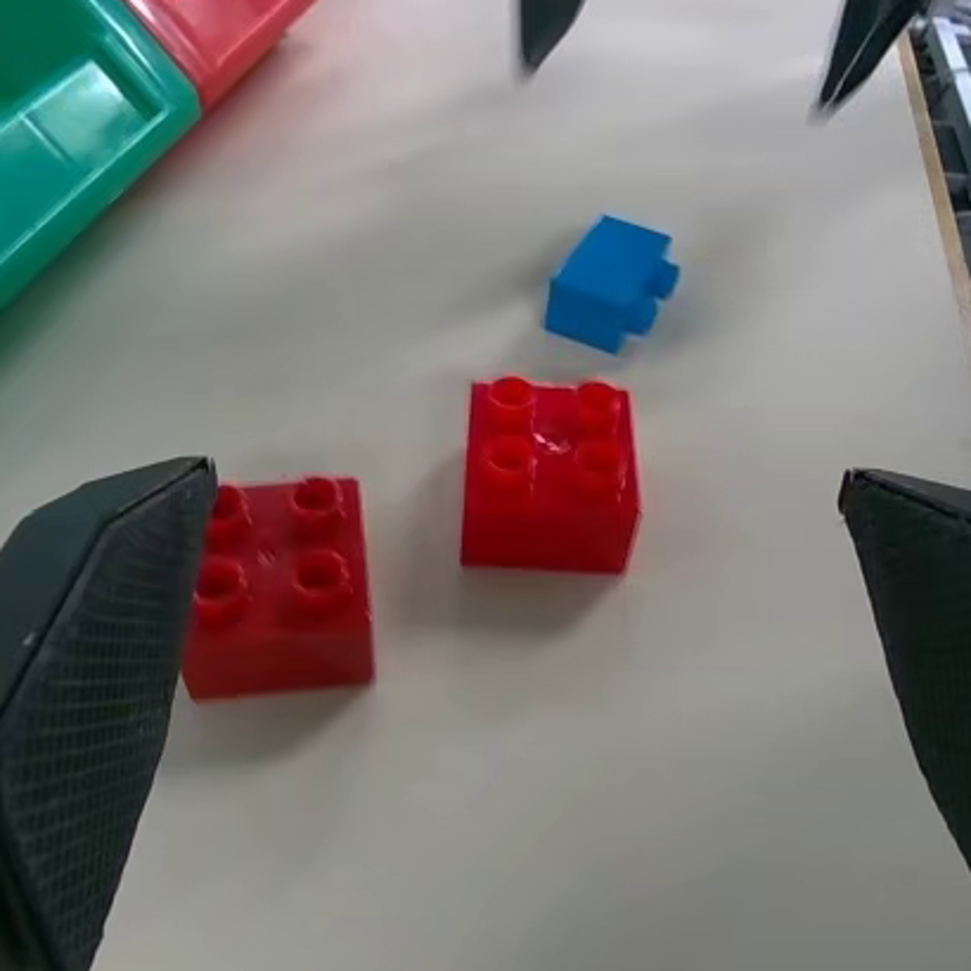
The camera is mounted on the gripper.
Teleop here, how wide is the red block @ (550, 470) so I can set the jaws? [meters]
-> 0.031 m.
